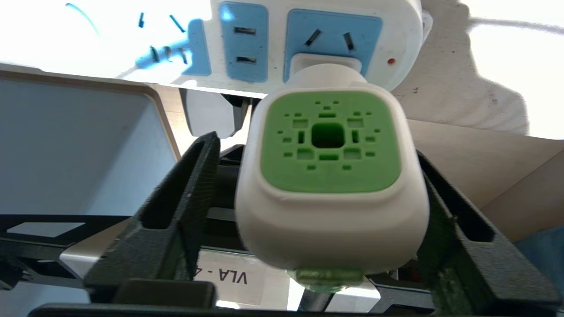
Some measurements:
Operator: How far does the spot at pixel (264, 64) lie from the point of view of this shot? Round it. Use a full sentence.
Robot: Seen from the camera, the spot at pixel (264, 64) lies at a depth of 14 cm.
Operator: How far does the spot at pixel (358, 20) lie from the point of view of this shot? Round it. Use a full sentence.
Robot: Seen from the camera, the spot at pixel (358, 20) lies at a depth of 11 cm.
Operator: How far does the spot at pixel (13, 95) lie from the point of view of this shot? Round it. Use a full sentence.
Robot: Seen from the camera, the spot at pixel (13, 95) lies at a depth of 113 cm.
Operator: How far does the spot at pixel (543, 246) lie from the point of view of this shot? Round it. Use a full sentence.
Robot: Seen from the camera, the spot at pixel (543, 246) lies at a depth of 122 cm.
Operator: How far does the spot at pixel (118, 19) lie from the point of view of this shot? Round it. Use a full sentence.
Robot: Seen from the camera, the spot at pixel (118, 19) lies at a depth of 14 cm.
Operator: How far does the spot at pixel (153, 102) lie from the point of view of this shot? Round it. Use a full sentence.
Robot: Seen from the camera, the spot at pixel (153, 102) lies at a depth of 122 cm.
